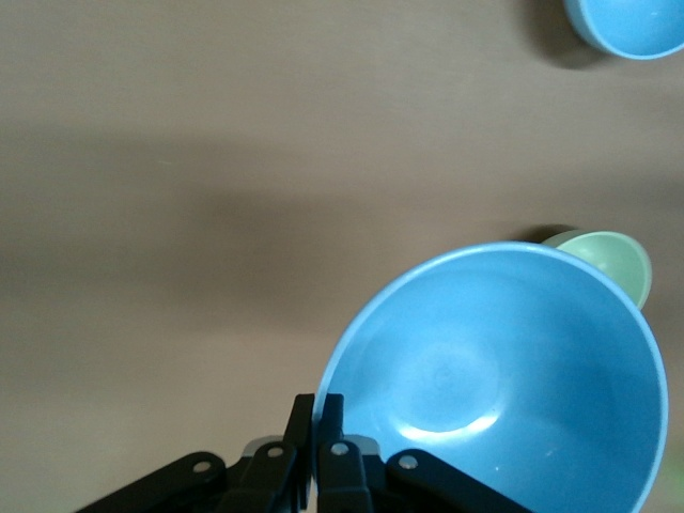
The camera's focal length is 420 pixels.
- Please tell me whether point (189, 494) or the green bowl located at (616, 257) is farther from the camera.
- The green bowl located at (616, 257).
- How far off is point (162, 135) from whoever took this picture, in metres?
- 0.352 m.
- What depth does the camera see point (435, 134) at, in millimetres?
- 379 mm.
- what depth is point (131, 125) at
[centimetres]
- 34.6 cm.
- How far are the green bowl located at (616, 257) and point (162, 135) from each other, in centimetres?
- 43.6 cm.
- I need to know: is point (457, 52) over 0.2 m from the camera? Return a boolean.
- True
